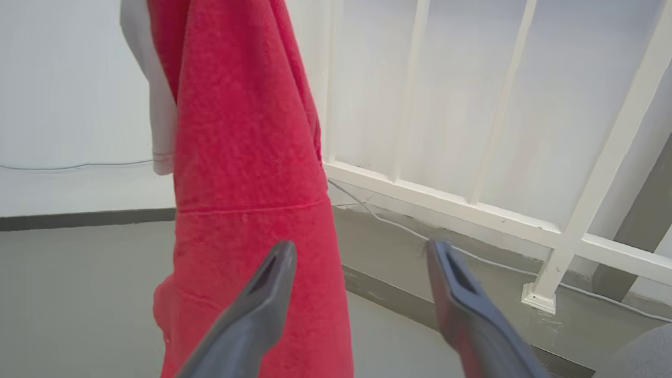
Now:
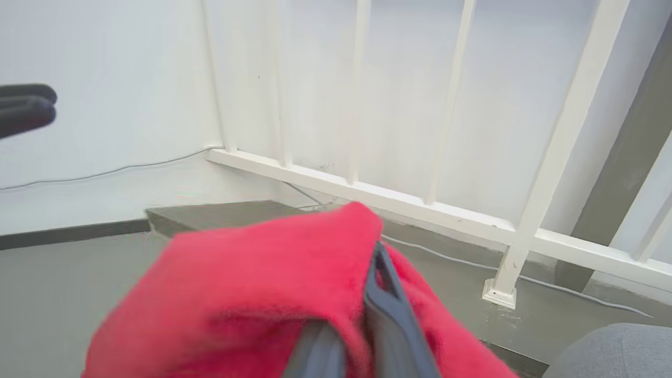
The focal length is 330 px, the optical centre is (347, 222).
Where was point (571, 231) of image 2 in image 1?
[612, 240]
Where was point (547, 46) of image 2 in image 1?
[598, 53]
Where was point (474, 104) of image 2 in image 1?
[520, 108]
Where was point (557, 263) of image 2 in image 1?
[595, 273]
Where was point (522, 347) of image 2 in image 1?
[565, 351]
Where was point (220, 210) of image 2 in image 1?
hidden
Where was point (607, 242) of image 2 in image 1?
[652, 250]
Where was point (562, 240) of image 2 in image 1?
[609, 245]
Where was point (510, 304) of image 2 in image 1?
[551, 309]
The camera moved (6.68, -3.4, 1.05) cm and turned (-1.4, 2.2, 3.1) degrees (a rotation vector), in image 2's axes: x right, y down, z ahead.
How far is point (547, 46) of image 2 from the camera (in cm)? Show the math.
Match in image 1: (598, 53)
Lens distortion: too large to triangulate
Estimated depth: about 68.9 cm
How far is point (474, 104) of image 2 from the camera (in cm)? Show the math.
Match in image 1: (520, 108)
Lens distortion: small
With the camera's turn undone = (520, 108) rotated by (1.4, -2.2, -3.1) degrees = (499, 92)
Shift in x = 499 - 474 = 25 px
Pixels from centre = 499 - 347 = 152 px
Depth = (focal length * move right - pixels from centre * move ahead) / shift = (330 * 6.68 - 152 * 1.05) / 25 = (2204.4 - 159.6) / 25 = 2044.8 / 25 = 81.8 cm
